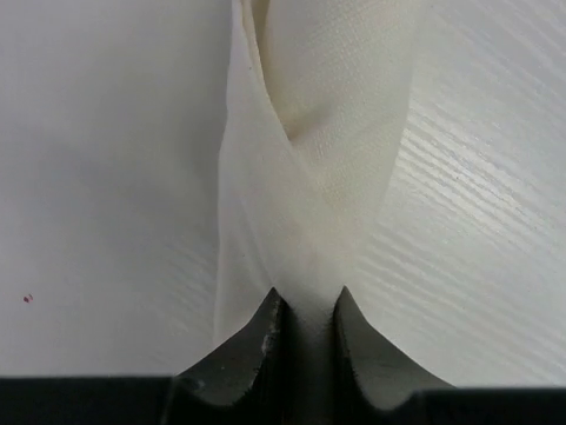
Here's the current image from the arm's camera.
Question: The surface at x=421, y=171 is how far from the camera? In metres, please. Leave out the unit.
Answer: 0.161

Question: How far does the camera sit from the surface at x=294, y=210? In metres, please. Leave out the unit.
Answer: 0.113

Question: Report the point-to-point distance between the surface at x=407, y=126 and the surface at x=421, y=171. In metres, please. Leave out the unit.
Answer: 0.016

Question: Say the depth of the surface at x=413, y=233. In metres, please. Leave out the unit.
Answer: 0.164

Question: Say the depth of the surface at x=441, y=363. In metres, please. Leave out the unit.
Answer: 0.170

